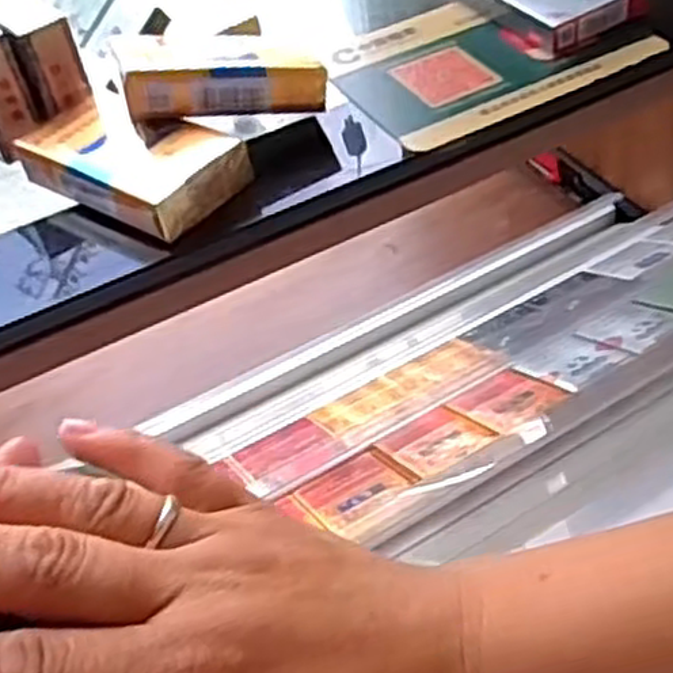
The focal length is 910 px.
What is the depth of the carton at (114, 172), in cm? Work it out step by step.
Endpoints: (29, 133), (230, 199)
Physical size: about 8.9 cm
Size in the image = sqrt((230 - 29)^2 + (199 - 133)^2) = 212 px
Depth = focal length * physical size / size in the image = 910 * 8.9 / 212 = 38.2 cm
